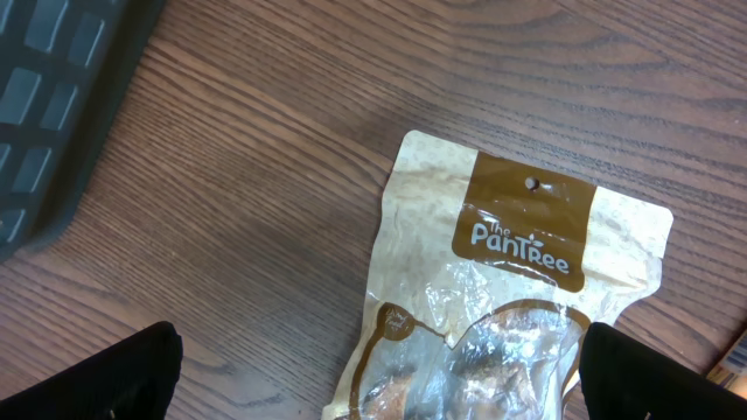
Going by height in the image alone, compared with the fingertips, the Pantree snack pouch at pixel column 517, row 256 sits higher.
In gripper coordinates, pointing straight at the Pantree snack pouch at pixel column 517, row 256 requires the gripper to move down.
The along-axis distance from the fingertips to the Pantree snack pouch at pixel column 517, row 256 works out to 10 centimetres.
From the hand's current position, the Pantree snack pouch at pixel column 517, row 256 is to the right.
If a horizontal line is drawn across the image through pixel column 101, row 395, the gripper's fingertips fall above it.
